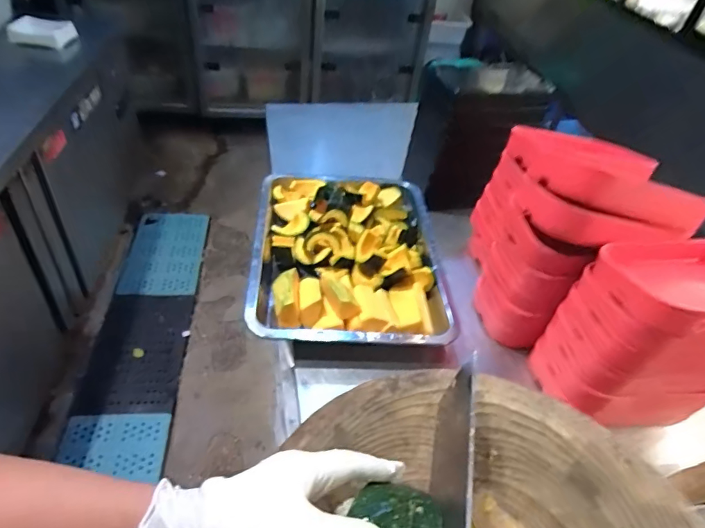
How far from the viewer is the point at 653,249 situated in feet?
1.779

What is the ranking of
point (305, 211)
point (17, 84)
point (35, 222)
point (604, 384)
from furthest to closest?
point (17, 84) → point (35, 222) → point (305, 211) → point (604, 384)

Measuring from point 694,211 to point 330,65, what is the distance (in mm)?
2188

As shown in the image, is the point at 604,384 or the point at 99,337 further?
the point at 99,337

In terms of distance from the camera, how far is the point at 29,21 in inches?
52.07

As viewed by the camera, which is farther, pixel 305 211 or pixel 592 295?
pixel 305 211

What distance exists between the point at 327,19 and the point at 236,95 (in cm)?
73.9

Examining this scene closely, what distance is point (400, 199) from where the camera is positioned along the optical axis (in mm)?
815

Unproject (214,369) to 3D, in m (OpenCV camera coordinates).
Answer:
(-0.449, 0.341, 1.434)

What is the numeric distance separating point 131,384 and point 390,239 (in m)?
1.024

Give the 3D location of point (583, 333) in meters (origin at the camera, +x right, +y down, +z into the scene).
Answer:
(0.260, 0.079, 0.536)

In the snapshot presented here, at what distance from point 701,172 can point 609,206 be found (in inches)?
68.62

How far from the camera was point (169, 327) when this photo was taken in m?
1.517

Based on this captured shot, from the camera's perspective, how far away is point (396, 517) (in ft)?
1.038

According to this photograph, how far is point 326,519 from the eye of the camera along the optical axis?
0.978ft

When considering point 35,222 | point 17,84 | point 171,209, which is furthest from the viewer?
point 171,209

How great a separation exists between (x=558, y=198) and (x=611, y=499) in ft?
0.989

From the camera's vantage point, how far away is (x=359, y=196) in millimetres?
792

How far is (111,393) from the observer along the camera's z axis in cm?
130.0

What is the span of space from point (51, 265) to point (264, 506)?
45.80 inches

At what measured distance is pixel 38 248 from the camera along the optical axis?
1090mm

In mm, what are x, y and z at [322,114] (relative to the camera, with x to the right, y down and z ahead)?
(-81, -391, 1181)

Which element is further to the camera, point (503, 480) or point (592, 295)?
point (592, 295)
